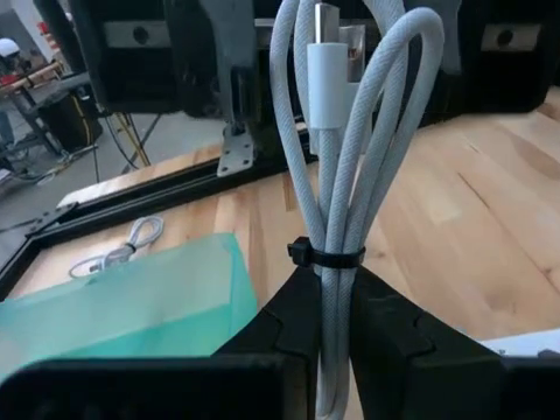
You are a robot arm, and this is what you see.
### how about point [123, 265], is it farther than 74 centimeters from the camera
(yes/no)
No.

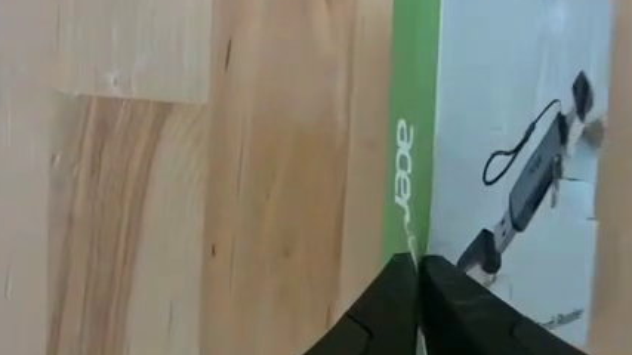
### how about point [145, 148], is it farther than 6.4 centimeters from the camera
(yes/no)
Yes.

